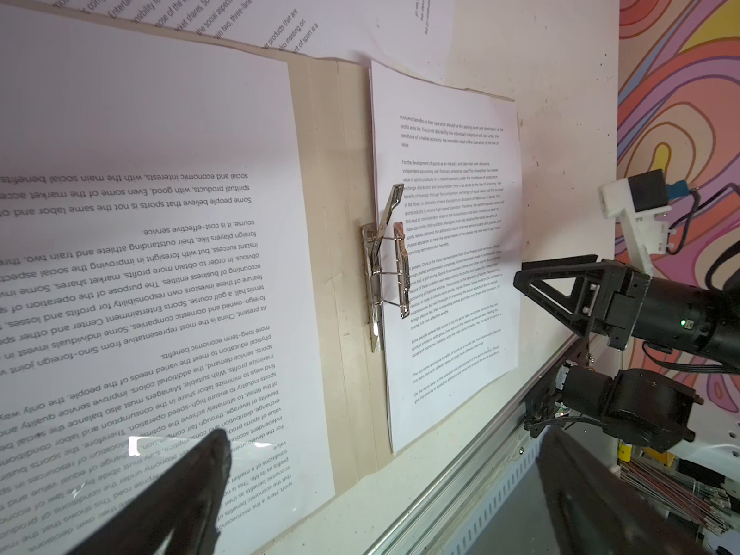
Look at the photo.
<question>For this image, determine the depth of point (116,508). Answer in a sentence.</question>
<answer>The depth of point (116,508) is 17.4 centimetres.</answer>
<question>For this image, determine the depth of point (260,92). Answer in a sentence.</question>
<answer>The depth of point (260,92) is 18.9 centimetres.</answer>
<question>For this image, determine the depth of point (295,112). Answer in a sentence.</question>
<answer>The depth of point (295,112) is 20.2 centimetres.</answer>
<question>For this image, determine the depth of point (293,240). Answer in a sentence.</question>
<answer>The depth of point (293,240) is 21.2 centimetres.</answer>
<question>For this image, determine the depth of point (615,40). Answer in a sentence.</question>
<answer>The depth of point (615,40) is 47.8 centimetres.</answer>
